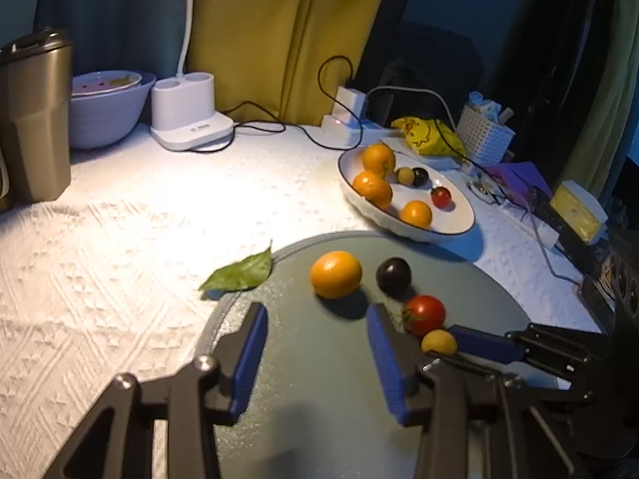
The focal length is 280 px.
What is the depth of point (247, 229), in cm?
23.4
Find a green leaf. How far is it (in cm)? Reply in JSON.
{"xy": [240, 273], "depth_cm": 19.5}
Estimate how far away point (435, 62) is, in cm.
53.4
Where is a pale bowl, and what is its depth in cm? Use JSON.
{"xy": [106, 110], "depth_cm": 22.2}
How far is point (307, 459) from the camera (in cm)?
11.4
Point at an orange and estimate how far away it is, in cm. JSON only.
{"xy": [336, 274], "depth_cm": 18.2}
